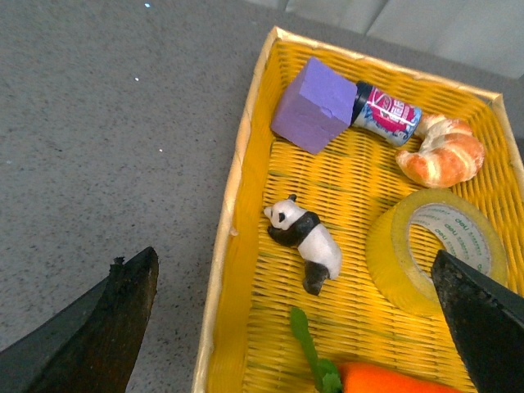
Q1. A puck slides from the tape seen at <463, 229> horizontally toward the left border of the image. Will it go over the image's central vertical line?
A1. yes

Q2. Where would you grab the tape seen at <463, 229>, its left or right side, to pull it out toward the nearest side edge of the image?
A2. right

